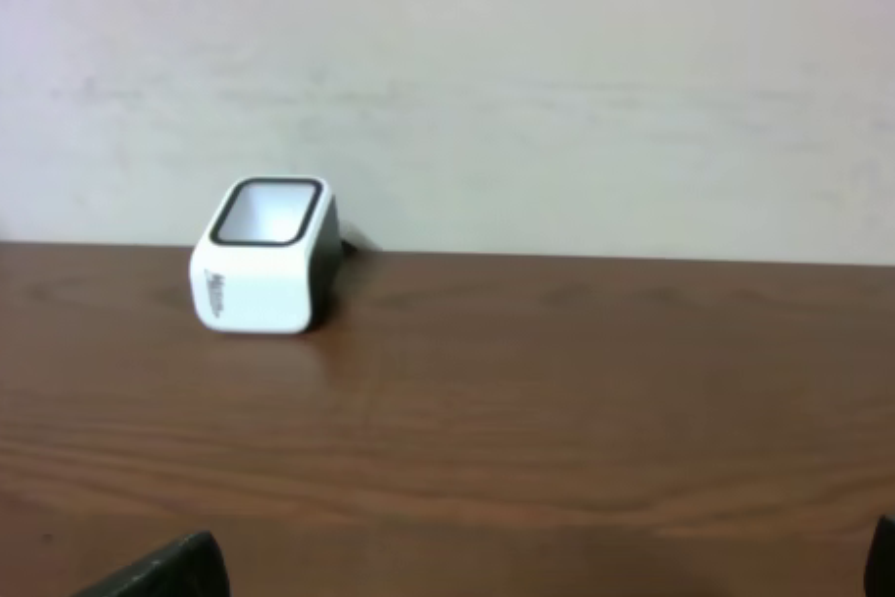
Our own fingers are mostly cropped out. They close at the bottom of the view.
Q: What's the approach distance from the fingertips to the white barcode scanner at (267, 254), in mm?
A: 368 mm
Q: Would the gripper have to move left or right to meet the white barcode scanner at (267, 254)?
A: Left
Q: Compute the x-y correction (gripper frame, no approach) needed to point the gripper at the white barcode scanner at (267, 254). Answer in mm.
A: Left 193 mm, down 55 mm
